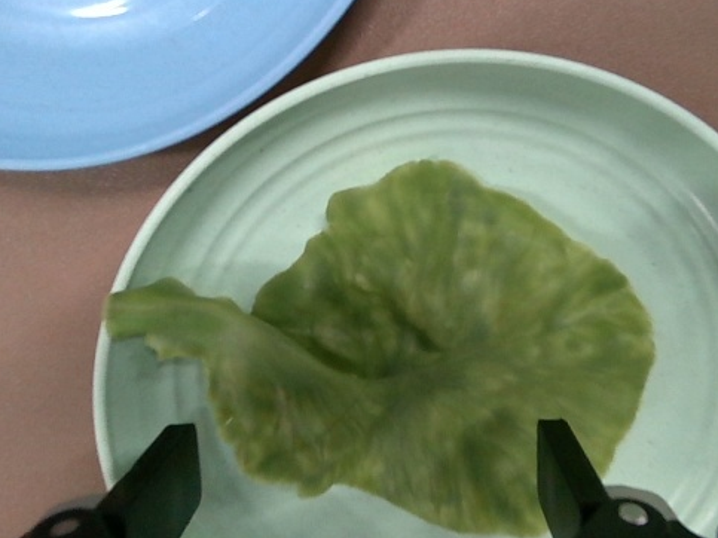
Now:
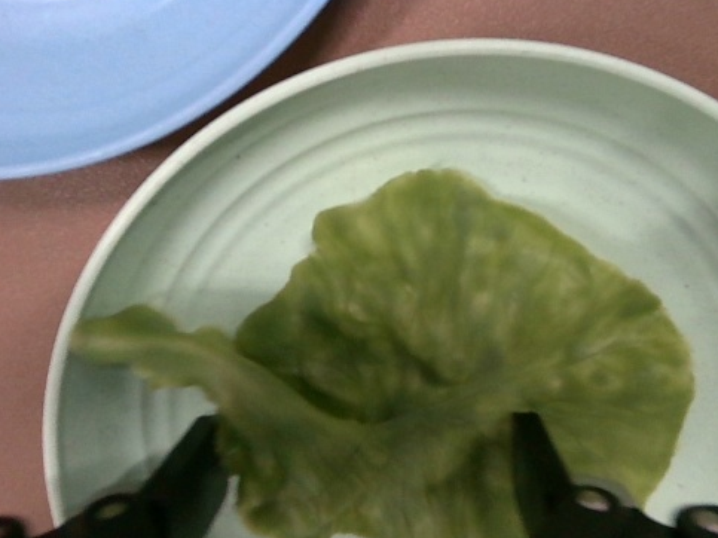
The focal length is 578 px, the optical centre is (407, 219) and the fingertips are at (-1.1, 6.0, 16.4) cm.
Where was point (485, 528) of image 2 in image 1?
[475, 480]
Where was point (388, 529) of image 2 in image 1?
[390, 484]
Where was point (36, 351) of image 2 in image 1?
[84, 326]
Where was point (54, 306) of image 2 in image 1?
[94, 286]
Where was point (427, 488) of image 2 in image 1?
[423, 443]
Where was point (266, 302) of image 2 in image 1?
[283, 271]
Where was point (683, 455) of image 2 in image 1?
[647, 410]
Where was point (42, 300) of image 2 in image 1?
[84, 281]
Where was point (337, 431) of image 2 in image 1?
[340, 383]
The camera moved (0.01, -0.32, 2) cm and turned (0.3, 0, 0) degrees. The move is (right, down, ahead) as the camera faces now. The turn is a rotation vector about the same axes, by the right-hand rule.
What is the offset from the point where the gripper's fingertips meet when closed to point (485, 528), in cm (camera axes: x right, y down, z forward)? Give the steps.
Match in image 1: (475, 480)
Lens distortion: small
Corrected for the turn = (475, 480) rotated by (-0.3, 0, 0) degrees = (475, 484)
Disparity in y = 484 - 528 = -44 px
Pixels from centre = 484 - 219 = 265 px
Depth = (focal length · move down - pixels from centre · move ahead) / disparity = (578 · (-0.32) - 265 · 2) / (-44) = (-184.96 - 530) / (-44) = -714.96 / (-44) = 16.2 cm
Right of the camera = (x - centre x) · depth / focal length = (485 - 407) · 16.2 / 578 = 2.2 cm
Down from the camera = (y - centre y) · depth / focal length = (528 - 219) · 16.2 / 578 = 8.7 cm
From the fingertips = (right, down, depth) - fingertips = (2.2, 8.7, 16.2) - (-1.1, 6.0, 16.4) = (3.3, 2.7, -0.2) cm
Between the fingers? no
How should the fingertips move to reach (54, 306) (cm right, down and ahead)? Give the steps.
Match in image 1: (94, 286)
Lens distortion: small
Corrected for the turn = (94, 286) rotated by (-0.3, 0, 0) degrees = (94, 289)
Disparity in x = 94 - 54 = 40 px
Pixels from centre = 94 - 407 = -313 px
Depth = (focal length · move right - pixels from centre · move ahead) / disparity = (578 · 0.01 - (-313) · 2) / 40 = (5.78 - (-626)) / 40 = 631.78 / 40 = 15.8 cm
Right of the camera ≈ -9.8 cm
Down from the camera ≈ 2.4 cm
From the fingertips = (right, down, depth) - fingertips = (-9.8, 2.4, 15.8) - (-1.1, 6.0, 16.4) = (-8.7, -3.6, -0.6) cm
Between the fingers? no
